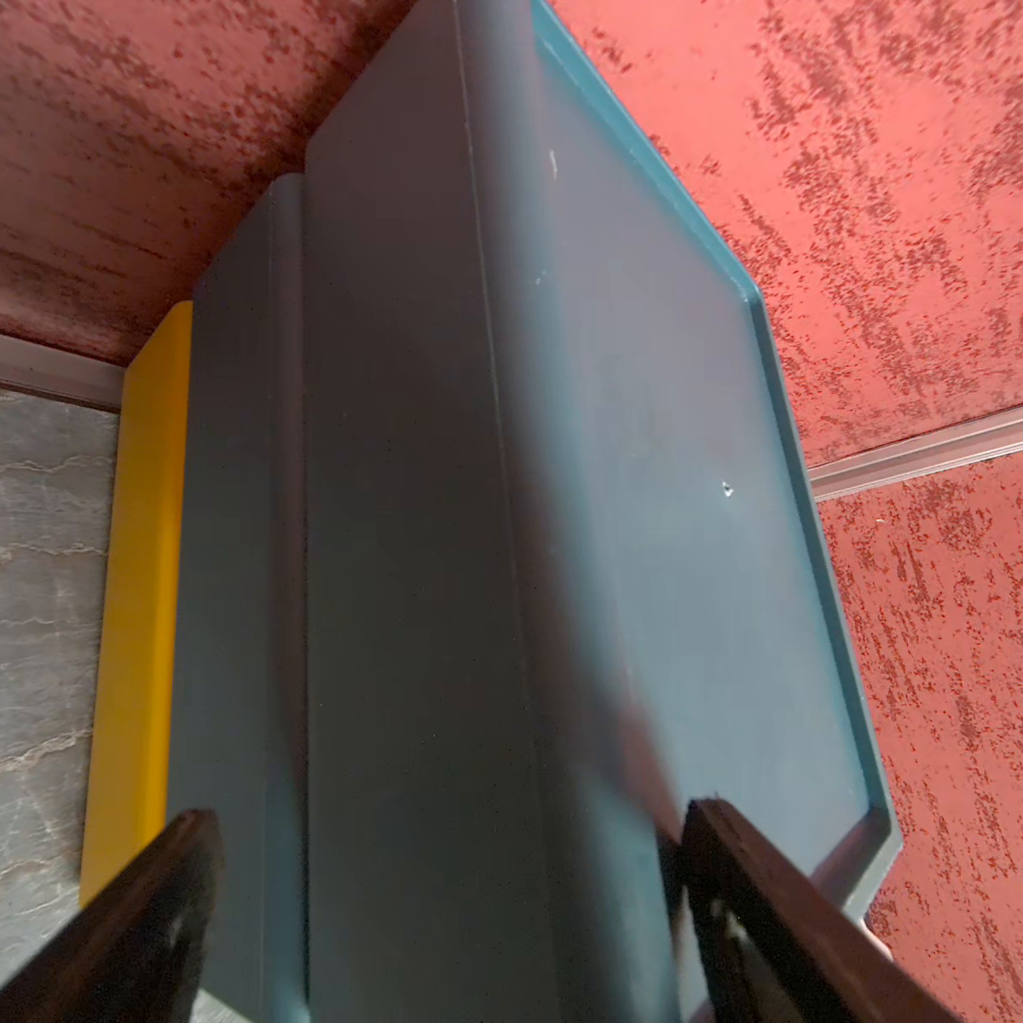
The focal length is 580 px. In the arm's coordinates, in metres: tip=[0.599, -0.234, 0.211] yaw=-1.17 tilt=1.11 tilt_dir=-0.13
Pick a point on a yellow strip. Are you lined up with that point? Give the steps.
Yellow strip: pixel (143, 556)
Going straight down, the gripper lands at: (452, 832)
Gap right in the picture ~ -0.015 m
Gap up in the picture ~ 0.076 m
Picture right, in the arm's axes = (cos(yaw), sin(yaw)) = (cos(-1.17), sin(-1.17)) = (0.390, -0.921)
Picture up, in the arm's axes = (-sin(yaw), cos(yaw)) = (0.921, 0.390)
Move = gap right * picture right + gap up * picture up = -0.015 * (0.390, -0.921) + 0.076 * (0.921, 0.390) = (0.064, 0.043) m
Target = tip + move = (0.599, -0.234) + (0.064, 0.043) = (0.663, -0.191) m
Length of the move = sqrt(0.064**2 + 0.043**2) = 0.077 m
Lined up (within 0.02 m)? 0.077 >= 0.02, so no
